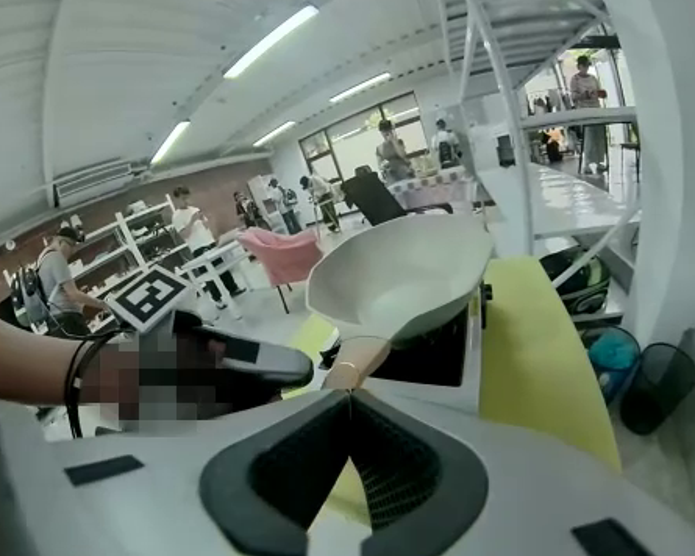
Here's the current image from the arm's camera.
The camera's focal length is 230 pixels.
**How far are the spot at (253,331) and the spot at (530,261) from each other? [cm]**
About 235.6 cm.

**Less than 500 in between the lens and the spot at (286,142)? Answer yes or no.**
Yes.

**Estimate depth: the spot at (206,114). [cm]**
About 327.3 cm.

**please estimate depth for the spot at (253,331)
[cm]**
About 230.0 cm.

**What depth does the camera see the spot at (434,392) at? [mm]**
About 253 mm.

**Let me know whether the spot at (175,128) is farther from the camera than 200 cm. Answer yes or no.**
Yes.

